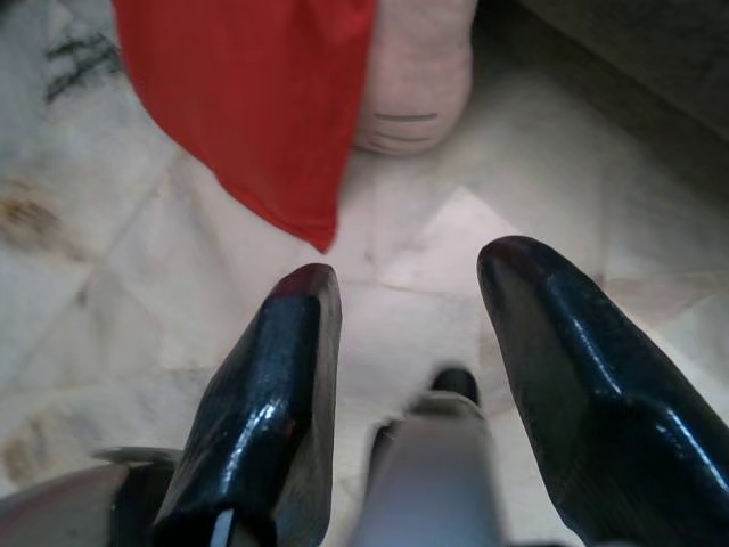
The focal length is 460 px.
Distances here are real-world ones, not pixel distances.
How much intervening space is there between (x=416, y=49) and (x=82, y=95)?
70.0 cm

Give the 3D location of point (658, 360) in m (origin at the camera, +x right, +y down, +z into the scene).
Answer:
(0.039, 0.013, 0.060)

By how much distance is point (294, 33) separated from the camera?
40.1 cm

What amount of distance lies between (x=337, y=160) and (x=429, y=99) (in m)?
0.131

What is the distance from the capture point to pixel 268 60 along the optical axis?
1.421 ft

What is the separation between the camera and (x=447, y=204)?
2.227ft

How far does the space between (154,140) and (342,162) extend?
0.424 metres

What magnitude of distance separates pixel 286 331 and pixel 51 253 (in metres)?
0.953

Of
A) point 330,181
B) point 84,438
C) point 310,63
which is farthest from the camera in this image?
point 84,438

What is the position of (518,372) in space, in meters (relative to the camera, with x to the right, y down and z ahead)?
(0.028, 0.019, 0.083)

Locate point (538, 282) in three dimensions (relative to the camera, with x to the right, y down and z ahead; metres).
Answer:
(0.028, 0.003, 0.073)

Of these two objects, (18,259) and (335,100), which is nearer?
(335,100)

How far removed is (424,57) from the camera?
1.525 ft

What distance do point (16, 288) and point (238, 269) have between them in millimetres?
453

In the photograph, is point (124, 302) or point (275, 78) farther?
point (124, 302)

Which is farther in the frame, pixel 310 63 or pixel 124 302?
pixel 124 302

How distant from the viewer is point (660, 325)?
2.033 ft

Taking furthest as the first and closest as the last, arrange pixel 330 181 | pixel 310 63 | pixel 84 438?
pixel 84 438, pixel 330 181, pixel 310 63

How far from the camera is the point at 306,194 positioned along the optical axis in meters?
0.616

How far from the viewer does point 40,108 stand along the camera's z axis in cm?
86.5

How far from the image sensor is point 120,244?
2.660 feet

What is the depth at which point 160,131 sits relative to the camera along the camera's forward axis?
2.670 feet

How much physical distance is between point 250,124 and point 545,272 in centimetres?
49.6
